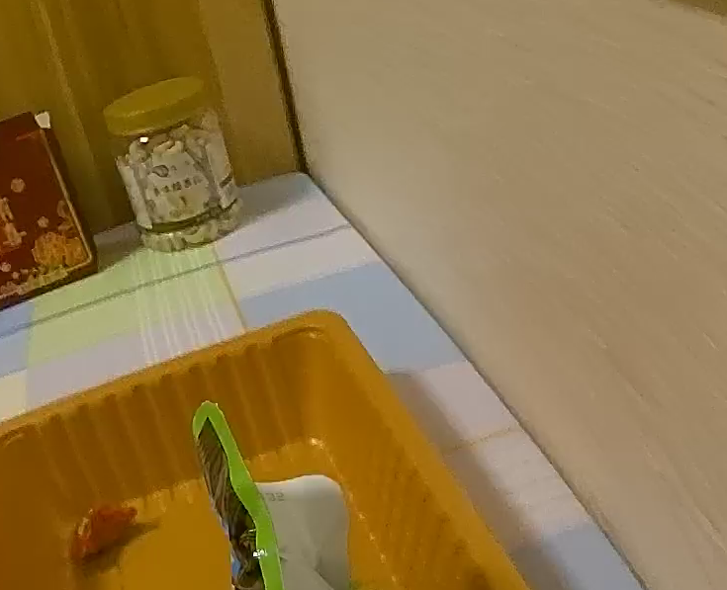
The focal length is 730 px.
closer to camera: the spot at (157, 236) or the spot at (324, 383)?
The spot at (324, 383)
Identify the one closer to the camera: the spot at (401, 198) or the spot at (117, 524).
The spot at (117, 524)
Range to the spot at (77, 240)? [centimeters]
62.9 centimetres
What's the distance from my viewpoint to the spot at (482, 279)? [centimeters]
41.5 centimetres
